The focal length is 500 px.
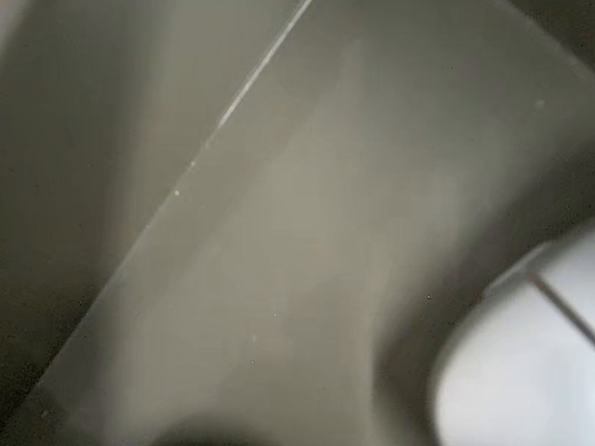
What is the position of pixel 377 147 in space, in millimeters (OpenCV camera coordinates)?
(12, -11, 86)

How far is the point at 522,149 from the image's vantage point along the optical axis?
8.4 centimetres

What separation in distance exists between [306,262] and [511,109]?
3.8 cm

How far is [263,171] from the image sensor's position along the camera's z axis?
90 millimetres

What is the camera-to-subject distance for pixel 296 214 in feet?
0.293

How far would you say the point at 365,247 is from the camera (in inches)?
3.47

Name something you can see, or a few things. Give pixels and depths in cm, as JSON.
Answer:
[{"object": "open grey drawer", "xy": [305, 226], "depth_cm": 8.9}]

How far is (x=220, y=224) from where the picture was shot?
9.2 cm

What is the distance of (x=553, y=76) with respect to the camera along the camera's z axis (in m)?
0.083

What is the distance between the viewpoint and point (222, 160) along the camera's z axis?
0.091 metres

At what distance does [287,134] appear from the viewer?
0.089 m

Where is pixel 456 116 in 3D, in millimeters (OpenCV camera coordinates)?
(24, -15, 85)
